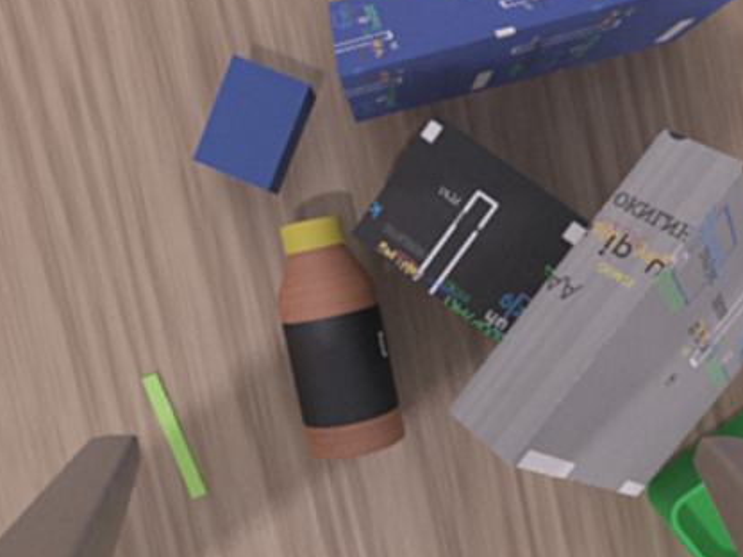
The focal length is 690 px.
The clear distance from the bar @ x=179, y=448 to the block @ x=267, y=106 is 113 mm.
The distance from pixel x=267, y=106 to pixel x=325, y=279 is 88 mm.
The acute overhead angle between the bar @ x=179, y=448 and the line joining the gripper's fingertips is 68 deg.
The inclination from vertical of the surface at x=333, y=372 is 86 deg.
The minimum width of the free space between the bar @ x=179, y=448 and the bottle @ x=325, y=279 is 69 mm.
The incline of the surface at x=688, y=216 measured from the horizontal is 35 deg.
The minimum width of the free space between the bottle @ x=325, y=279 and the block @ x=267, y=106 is 19 mm.
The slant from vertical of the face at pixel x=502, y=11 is 31 deg.
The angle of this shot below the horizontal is 86 deg.
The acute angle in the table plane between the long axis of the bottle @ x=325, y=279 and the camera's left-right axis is 78 deg.
